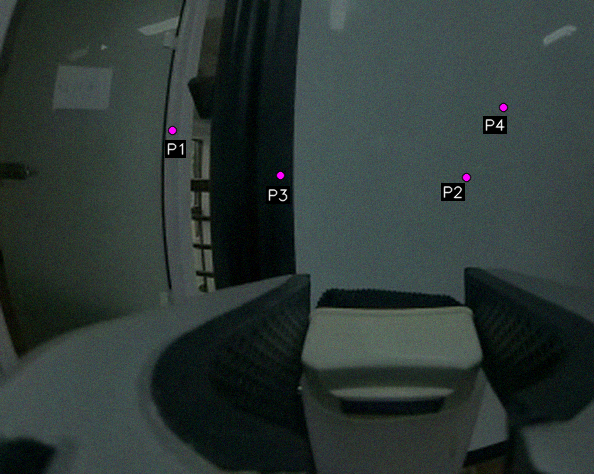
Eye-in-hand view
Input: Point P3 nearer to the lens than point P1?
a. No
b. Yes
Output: b.
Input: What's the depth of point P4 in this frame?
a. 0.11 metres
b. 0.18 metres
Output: a.
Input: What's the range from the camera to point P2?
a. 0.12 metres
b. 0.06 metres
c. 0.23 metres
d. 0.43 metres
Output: a.
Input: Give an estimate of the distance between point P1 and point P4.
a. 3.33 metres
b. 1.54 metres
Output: b.
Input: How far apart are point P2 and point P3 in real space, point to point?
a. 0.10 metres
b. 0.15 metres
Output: a.
